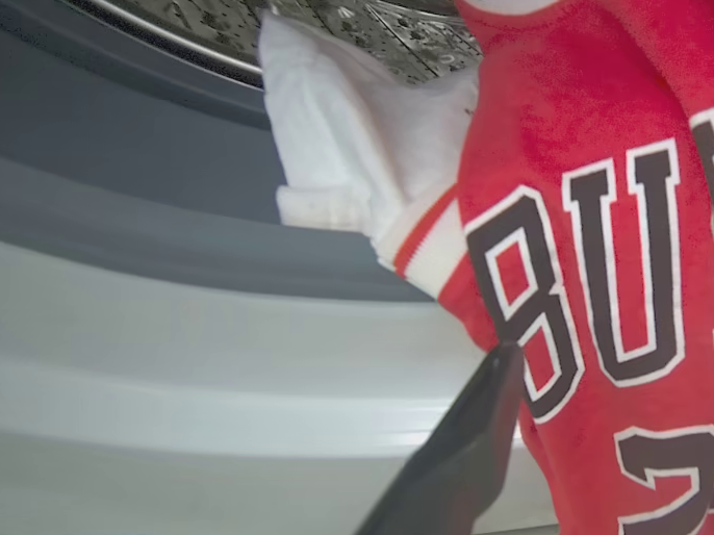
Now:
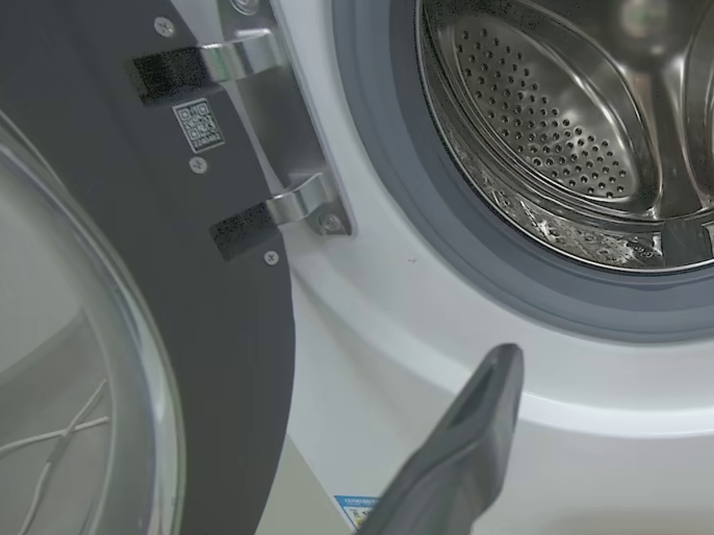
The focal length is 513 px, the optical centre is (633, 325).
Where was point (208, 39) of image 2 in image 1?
out of view
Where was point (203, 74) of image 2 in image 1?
out of view
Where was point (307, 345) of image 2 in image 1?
out of view
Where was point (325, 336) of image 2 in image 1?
out of view
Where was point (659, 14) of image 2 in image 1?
out of view
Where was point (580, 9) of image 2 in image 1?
out of view
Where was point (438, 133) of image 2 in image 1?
out of view
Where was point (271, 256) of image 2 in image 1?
out of view
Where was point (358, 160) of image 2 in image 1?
out of view
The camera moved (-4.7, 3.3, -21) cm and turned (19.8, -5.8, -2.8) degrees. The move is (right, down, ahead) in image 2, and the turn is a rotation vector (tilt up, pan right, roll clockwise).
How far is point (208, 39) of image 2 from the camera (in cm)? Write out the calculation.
Match in image 1: out of view, so can't triangulate
Depth ~ 25.2 cm
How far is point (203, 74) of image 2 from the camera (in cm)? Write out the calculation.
Match in image 1: out of view, so can't triangulate
Depth ~ 22.9 cm
